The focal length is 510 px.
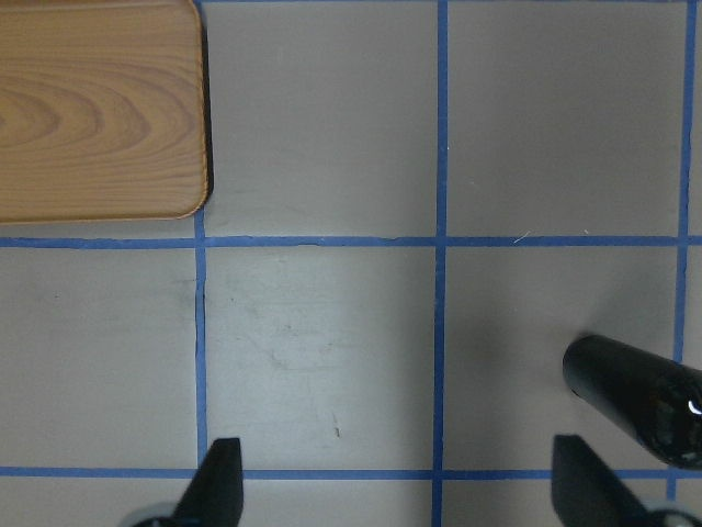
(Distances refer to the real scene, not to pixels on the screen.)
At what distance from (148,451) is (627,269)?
0.522 m

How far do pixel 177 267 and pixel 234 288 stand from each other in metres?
0.061

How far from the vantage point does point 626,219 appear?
506mm

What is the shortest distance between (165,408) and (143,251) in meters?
0.162

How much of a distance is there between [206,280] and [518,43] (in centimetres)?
38.7

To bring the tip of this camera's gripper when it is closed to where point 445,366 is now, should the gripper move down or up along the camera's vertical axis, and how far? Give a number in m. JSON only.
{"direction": "down", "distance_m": 0.047}

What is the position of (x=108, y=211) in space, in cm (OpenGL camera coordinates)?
(-24.7, 5.1, -50.5)

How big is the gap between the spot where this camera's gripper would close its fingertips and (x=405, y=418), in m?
0.374

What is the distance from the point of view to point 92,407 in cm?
52.0

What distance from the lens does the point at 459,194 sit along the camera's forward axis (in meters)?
0.505

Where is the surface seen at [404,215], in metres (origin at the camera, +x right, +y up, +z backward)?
(0.048, 0.047, -0.507)

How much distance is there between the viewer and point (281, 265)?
510 mm

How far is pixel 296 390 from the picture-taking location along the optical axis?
1.697ft

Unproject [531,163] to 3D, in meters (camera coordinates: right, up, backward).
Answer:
(0.174, 0.099, -0.503)

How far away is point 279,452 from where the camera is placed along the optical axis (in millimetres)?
521

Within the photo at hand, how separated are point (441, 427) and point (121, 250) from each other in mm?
371

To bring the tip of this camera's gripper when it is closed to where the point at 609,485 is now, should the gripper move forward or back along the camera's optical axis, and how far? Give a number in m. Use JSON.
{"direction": "back", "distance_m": 0.044}

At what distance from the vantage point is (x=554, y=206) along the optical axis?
19.91 inches

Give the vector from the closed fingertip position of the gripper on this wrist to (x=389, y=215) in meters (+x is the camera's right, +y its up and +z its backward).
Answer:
(0.022, 0.105, -0.346)

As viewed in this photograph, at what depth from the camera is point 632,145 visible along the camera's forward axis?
50.2cm

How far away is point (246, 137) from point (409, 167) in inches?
6.49

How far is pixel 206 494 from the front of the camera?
115 mm
